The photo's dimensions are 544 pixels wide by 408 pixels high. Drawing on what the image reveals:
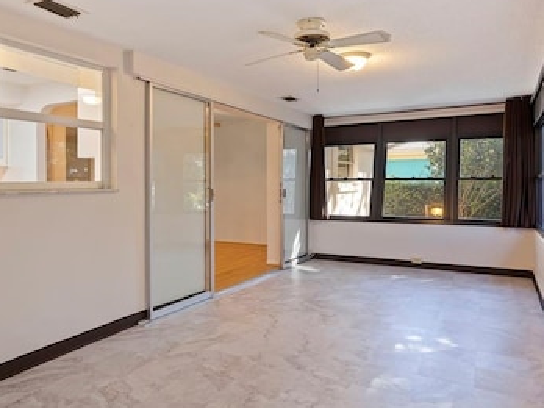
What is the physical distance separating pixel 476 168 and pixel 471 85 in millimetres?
1704

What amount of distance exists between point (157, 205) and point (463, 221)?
4.48 m

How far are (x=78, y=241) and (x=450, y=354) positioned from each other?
290cm

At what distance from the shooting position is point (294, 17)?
2945 millimetres

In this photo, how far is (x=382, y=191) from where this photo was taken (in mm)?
7043

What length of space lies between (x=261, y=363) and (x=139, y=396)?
0.88 metres

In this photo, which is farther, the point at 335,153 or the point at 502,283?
the point at 335,153

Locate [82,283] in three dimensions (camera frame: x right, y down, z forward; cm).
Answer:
(-148, 61, 340)

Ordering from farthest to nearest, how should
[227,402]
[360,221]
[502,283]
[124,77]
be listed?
[360,221], [502,283], [124,77], [227,402]

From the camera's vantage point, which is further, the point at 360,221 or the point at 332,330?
the point at 360,221

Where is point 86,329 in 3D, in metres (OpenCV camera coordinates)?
(-1.46, 0.98, 3.46)

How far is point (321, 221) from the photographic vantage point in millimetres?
7364

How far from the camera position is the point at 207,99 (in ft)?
15.4

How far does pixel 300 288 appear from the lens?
5418mm

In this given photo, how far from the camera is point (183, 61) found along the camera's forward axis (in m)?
4.06

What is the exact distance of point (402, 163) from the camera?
6.90m

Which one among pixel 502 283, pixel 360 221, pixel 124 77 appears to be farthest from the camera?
pixel 360 221

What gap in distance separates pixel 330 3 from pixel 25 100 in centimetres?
219

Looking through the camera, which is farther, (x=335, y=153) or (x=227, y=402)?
(x=335, y=153)

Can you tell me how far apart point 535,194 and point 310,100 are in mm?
3088

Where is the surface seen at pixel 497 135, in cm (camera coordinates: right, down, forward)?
(306, -95, 625)

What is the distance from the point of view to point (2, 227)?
281 cm

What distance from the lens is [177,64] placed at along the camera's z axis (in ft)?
13.6
